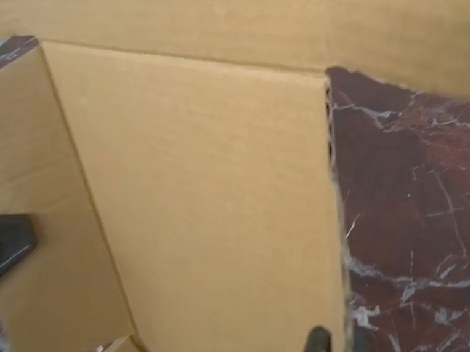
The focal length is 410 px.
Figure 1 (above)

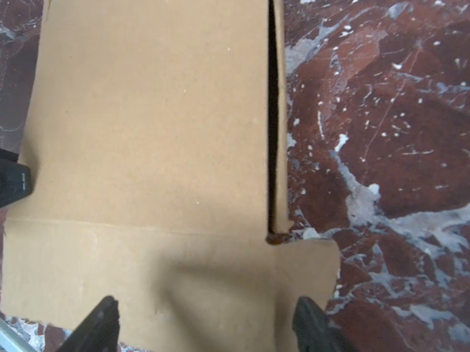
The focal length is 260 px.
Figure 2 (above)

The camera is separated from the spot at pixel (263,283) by 4.0 inches.
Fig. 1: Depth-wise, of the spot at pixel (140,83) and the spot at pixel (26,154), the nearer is the spot at pixel (140,83).
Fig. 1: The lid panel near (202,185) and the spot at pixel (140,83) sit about 1.3 inches from each other.
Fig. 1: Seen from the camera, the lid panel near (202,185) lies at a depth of 5.1 inches.
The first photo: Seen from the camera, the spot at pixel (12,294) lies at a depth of 8.5 inches.
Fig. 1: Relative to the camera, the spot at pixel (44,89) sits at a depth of 7.1 inches.
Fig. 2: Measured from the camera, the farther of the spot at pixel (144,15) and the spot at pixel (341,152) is the spot at pixel (341,152).
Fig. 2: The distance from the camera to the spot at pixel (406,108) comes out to 6.0 inches.
